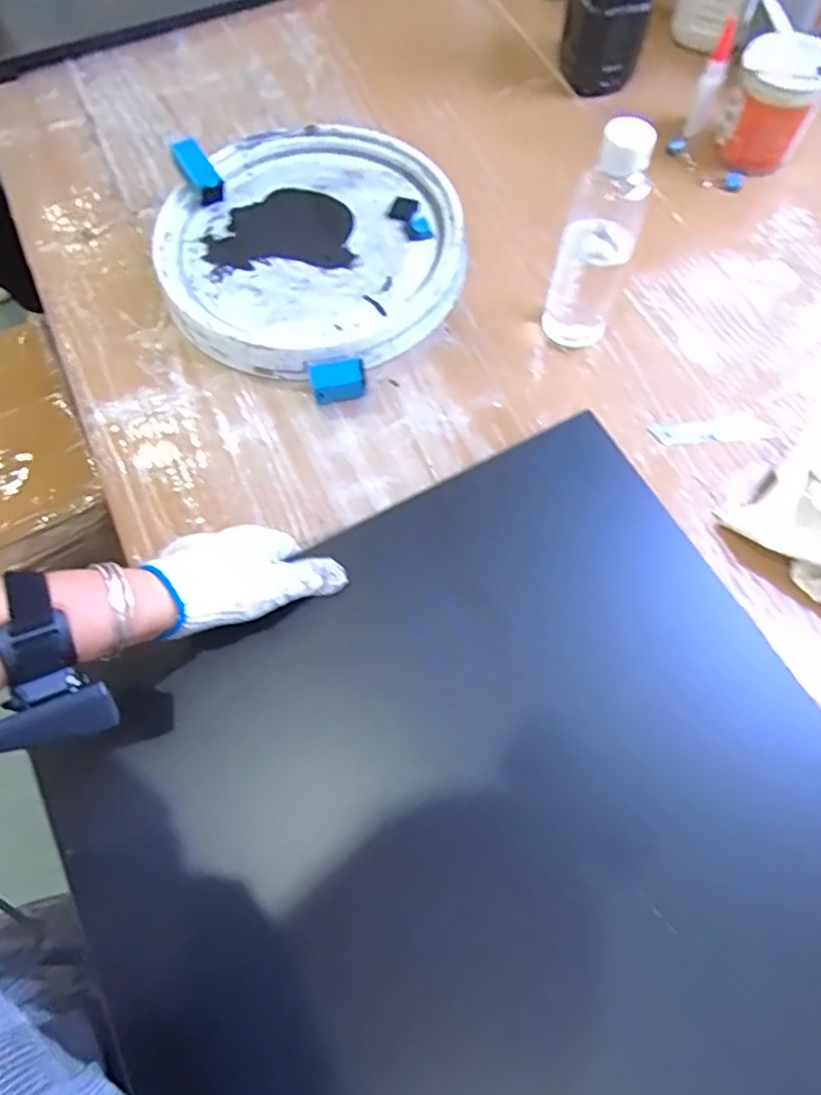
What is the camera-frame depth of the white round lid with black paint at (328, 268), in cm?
63.0
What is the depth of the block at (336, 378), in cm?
57.2
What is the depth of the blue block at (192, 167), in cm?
62.8
